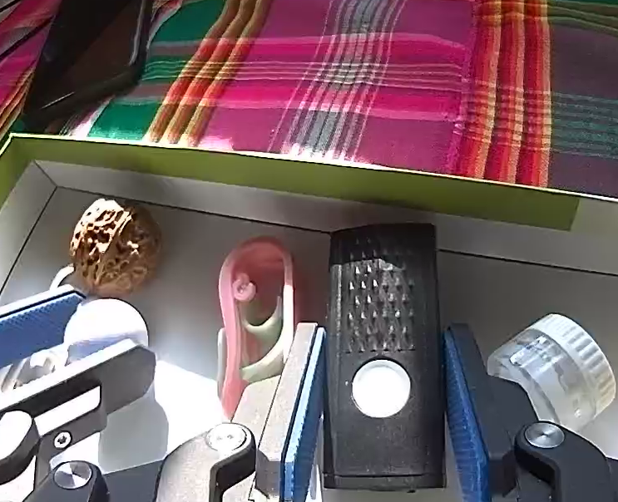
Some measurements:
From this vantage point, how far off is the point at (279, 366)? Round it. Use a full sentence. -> Seen from the camera, the point at (279, 366) lies at a depth of 13 cm.
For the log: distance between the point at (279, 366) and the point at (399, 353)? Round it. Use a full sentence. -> Measured in 3D, the distance from the point at (279, 366) to the point at (399, 353) is 3 cm.
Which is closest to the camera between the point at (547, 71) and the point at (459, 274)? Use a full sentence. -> Looking at the point at (547, 71) and the point at (459, 274), the camera sits closer to the point at (459, 274).
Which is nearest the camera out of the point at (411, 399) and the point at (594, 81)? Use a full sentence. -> Between the point at (411, 399) and the point at (594, 81), the lens is nearest to the point at (411, 399).
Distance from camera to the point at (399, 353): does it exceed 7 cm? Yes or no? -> Yes.
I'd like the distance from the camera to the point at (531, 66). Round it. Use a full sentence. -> The distance from the camera to the point at (531, 66) is 17 cm.
